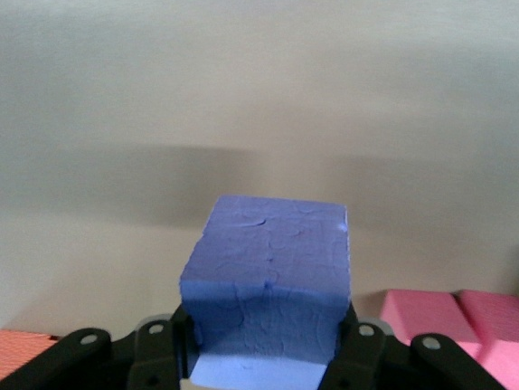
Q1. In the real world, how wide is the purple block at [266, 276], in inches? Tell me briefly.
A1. The real-world width of the purple block at [266, 276] is close to 2.4in.

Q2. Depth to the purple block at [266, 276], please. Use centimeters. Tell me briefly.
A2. The z-distance from the camera to the purple block at [266, 276] is 12.5cm.

